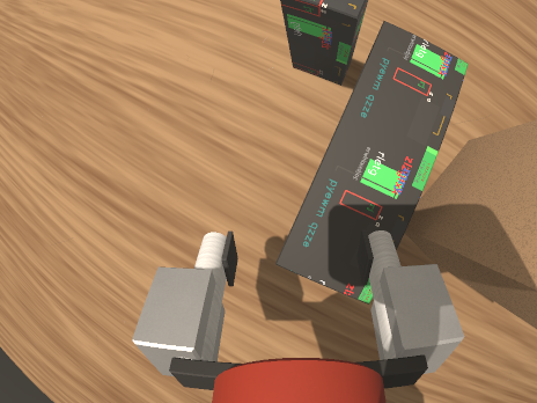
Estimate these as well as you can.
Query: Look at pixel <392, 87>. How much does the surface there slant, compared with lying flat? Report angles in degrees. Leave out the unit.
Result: 0
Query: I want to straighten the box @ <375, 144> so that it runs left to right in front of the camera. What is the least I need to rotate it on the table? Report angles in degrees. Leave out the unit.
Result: 66
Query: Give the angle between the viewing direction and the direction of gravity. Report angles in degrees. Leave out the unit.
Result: 9
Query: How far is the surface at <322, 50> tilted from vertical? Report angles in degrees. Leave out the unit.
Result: 0
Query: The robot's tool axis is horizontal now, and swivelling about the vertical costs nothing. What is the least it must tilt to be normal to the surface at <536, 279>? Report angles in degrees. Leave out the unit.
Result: 0
